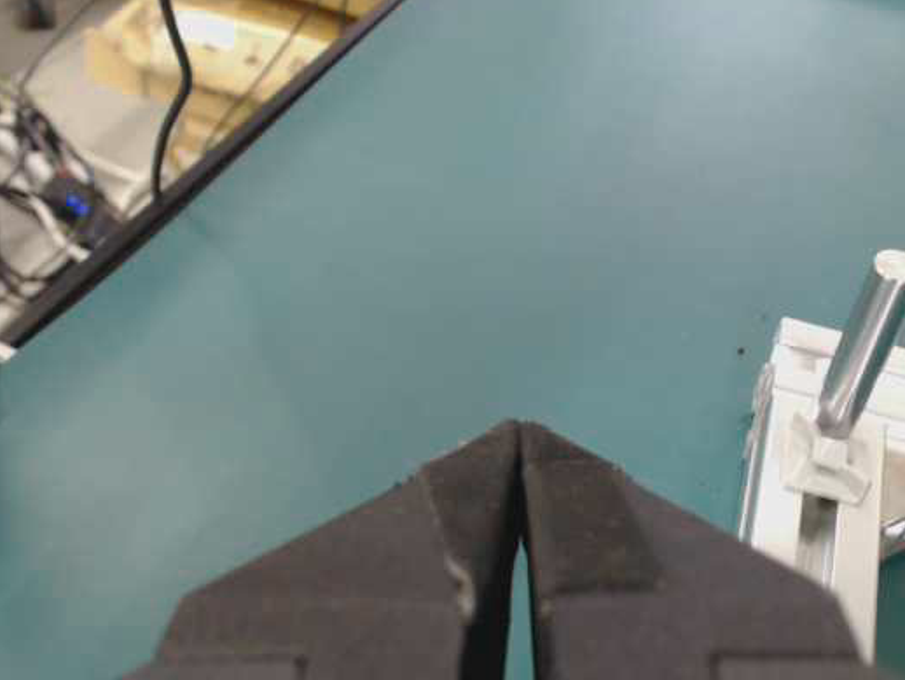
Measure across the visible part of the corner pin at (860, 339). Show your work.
Actual size ≈ 1.1 cm
Edge pixels: (842, 331), (890, 354)
Size in pixels = √((890 − 842)² + (354 − 331)²) = 53 px
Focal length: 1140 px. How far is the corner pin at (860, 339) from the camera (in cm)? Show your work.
Depth = focal length × actual size ÷ size in pixels = 1140 × 1.1 ÷ 53 = 23.7 cm
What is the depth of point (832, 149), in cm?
41.6
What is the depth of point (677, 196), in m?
0.384
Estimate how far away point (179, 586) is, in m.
0.261
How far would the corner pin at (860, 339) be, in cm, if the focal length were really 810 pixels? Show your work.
Depth = focal length × actual size ÷ size in pixels = 810 × 1.1 ÷ 53 = 16.8 cm
